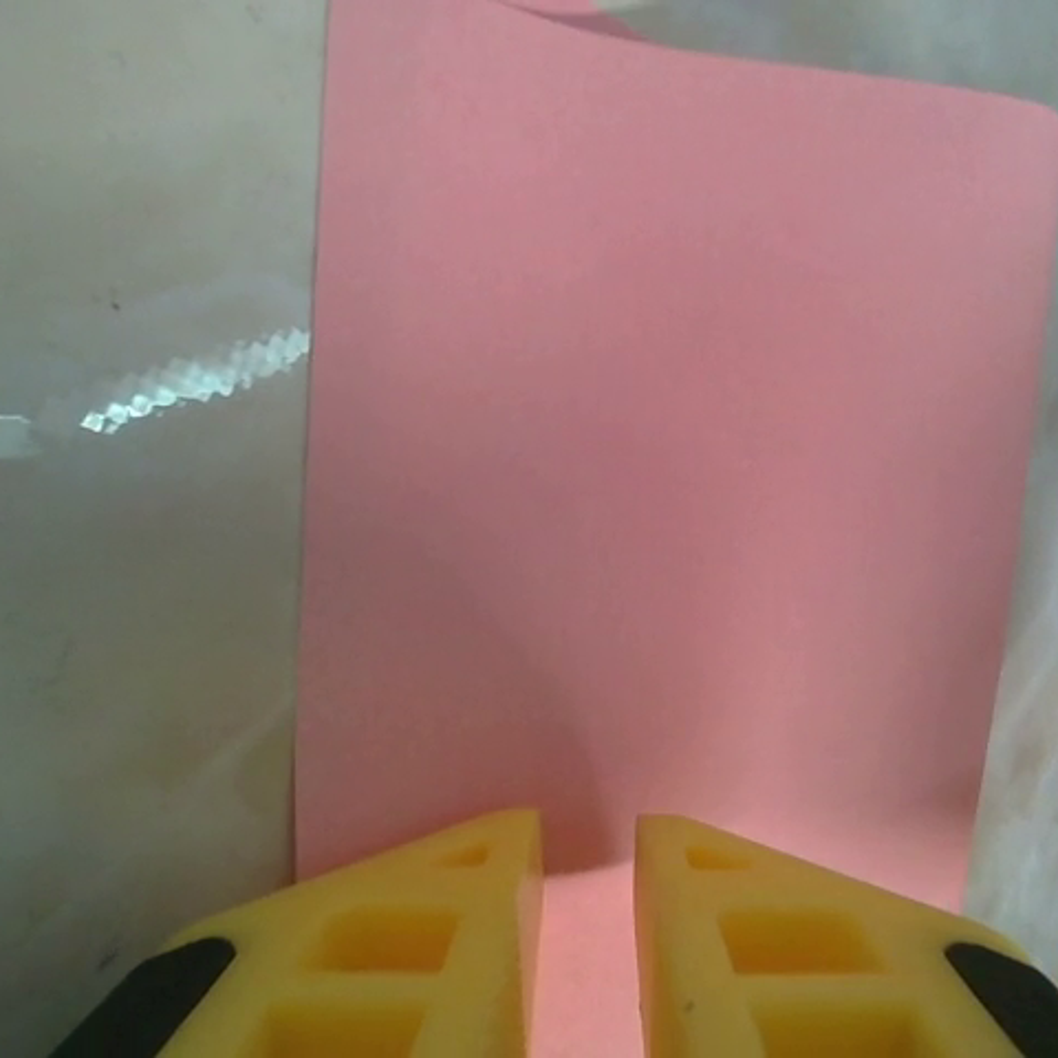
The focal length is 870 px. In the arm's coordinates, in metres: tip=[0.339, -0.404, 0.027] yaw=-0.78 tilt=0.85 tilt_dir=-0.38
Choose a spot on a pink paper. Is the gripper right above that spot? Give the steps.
Pink paper: pixel (677, 329)
Where the gripper would land: (545, 830)
Error right in the picture ≈ 0.021 m
Error up in the picture ≈ 0.057 m
Picture right, in the arm's axes = (cos(yaw), sin(yaw)) = (cos(-0.78), sin(-0.78)) = (0.711, -0.703)
Picture up, in the arm's axes = (-sin(yaw), cos(yaw)) = (0.703, 0.711)
Move = error right × picture right + error up × picture up = 0.021 × (0.711, -0.703) + 0.057 × (0.703, 0.711) = (0.055, 0.026) m
Goal = tip + move = (0.339, -0.404) + (0.055, 0.026) = (0.394, -0.378) m
Length of the move = √(0.055² + 0.026²) = 0.061 m
Lined up (within 0.02 m)? 0.061 ≥ 0.02, so no
